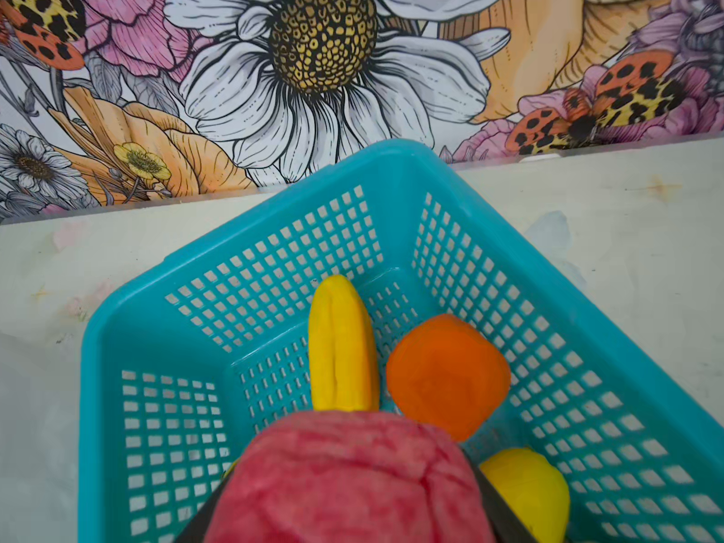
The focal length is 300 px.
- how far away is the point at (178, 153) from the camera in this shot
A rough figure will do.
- The depth of the point at (178, 153) is 15 in.
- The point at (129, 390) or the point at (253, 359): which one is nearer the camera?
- Comparing the point at (129, 390) with the point at (253, 359), the nearer to the camera is the point at (129, 390).
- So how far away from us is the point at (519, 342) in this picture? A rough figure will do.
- The point at (519, 342) sits 7 in from the camera.
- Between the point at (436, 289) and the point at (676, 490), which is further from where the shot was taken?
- Comparing the point at (676, 490) with the point at (436, 289), the object at greater depth is the point at (436, 289).
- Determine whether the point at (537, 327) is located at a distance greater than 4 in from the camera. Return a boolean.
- true
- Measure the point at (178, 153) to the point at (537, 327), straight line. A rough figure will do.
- Taking depth into account, the point at (178, 153) and the point at (537, 327) are 17 in apart.
